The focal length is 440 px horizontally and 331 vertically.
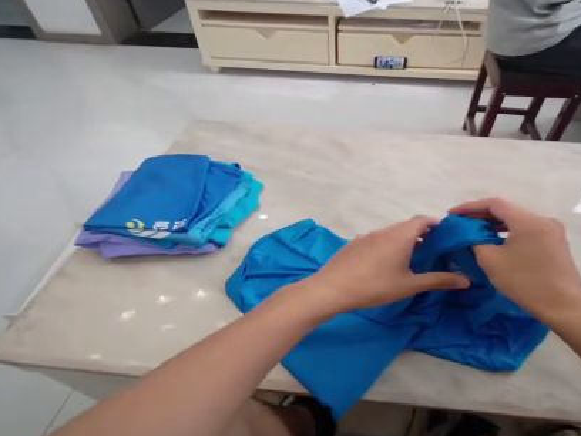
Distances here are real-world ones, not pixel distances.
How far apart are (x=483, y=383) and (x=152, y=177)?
2.031 ft

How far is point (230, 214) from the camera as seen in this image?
0.731 m

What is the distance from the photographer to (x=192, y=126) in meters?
1.057

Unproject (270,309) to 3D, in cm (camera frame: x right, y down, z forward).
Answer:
(-1.3, 8.8, 32.7)

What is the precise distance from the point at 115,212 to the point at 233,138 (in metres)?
0.376

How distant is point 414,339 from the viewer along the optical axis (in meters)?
0.524

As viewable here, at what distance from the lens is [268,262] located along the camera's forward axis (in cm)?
66.8

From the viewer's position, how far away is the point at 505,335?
1.708ft

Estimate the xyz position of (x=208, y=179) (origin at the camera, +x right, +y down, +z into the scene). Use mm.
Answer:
(-131, -84, 757)

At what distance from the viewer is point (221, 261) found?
681 millimetres

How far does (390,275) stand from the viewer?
361 millimetres

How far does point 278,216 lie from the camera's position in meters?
0.756

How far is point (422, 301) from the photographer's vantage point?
20.90 inches

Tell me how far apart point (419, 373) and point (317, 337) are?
134mm

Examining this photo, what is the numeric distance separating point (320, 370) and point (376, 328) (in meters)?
0.090

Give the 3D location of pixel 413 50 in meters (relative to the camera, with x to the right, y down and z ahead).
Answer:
(0.558, -1.006, 1.934)
